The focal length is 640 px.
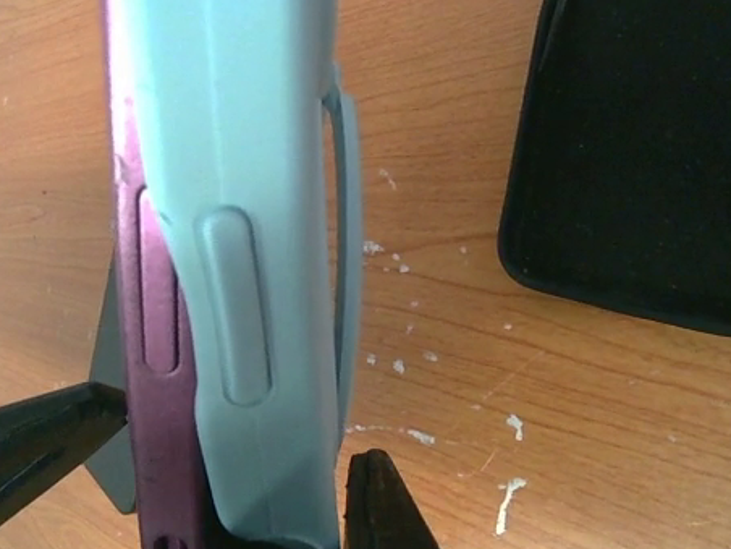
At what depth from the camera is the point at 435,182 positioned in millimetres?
216

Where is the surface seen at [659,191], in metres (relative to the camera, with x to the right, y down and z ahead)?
(0.075, -0.021, 0.167)

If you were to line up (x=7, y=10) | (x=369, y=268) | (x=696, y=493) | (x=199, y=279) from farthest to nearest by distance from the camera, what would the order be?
(x=7, y=10), (x=369, y=268), (x=696, y=493), (x=199, y=279)

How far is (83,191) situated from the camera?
384mm

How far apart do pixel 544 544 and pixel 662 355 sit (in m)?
0.064

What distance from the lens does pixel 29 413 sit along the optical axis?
0.354ft

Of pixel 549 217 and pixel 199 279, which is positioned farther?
pixel 549 217

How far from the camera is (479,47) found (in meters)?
0.208

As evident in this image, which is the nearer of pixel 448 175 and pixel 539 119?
pixel 539 119

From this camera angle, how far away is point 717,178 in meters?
0.158

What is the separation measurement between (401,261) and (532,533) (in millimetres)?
94

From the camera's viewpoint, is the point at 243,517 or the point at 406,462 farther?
the point at 406,462

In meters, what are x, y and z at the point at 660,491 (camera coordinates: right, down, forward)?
(0.075, 0.055, 0.168)

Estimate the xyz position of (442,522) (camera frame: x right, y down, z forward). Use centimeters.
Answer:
(2.4, 8.0, 20.8)

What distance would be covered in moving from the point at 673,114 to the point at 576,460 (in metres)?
0.096

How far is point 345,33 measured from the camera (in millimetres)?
246

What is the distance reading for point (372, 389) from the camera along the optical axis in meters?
0.229

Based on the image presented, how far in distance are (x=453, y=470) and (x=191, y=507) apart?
154 millimetres

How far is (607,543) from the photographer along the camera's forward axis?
17.5 centimetres

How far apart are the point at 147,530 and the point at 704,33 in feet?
0.550

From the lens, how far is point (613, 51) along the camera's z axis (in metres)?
0.175

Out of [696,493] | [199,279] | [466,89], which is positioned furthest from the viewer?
[466,89]

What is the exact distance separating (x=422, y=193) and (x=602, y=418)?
0.090 metres
